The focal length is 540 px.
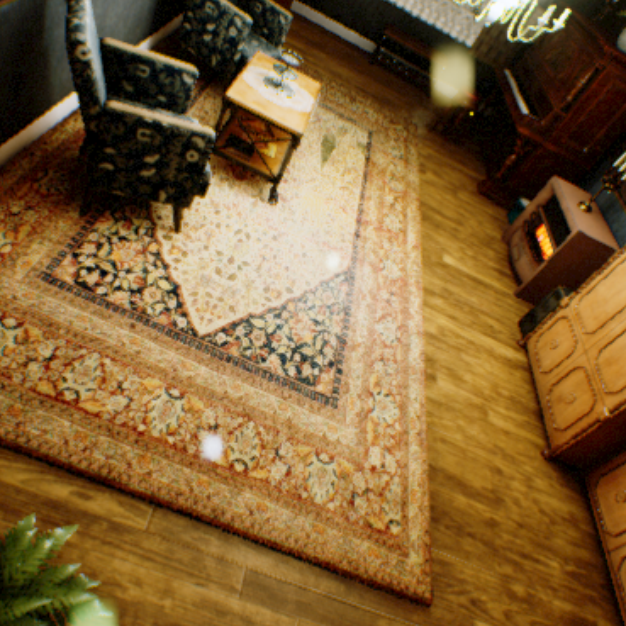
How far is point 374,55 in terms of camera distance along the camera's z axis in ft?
31.0

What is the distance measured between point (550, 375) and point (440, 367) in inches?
38.4

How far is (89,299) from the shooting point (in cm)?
327

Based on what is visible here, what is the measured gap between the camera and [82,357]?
2951 millimetres

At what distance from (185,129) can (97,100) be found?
528mm

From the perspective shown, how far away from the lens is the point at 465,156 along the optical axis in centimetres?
833

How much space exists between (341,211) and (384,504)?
10.2 feet

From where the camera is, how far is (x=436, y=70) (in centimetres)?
983

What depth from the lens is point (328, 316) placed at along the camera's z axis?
13.7 feet

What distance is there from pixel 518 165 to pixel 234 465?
6.07 metres

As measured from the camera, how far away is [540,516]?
3776 mm

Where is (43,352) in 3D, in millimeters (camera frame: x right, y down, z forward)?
(-1472, 218, 2860)

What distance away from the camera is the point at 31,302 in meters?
3.05

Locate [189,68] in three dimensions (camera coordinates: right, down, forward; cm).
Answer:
(-91, -176, 399)

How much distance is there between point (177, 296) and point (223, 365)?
2.01ft

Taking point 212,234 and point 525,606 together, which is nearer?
point 525,606

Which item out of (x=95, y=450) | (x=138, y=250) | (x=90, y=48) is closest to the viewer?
(x=95, y=450)

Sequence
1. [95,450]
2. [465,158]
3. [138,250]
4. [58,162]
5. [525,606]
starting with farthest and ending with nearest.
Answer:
[465,158] > [58,162] > [138,250] > [525,606] > [95,450]

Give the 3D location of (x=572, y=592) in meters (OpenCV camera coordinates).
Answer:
(1.62, 1.77, 3.43)

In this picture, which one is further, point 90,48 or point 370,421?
point 370,421

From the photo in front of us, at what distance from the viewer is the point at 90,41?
302cm

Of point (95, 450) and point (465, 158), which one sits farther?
point (465, 158)

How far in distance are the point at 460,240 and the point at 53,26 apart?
4.43m
